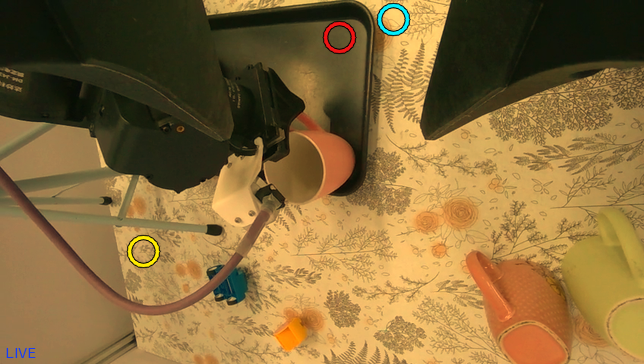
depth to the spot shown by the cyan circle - 15 inches
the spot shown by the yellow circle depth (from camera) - 27 inches
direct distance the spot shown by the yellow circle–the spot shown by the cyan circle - 26 inches
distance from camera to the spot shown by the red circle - 16 inches
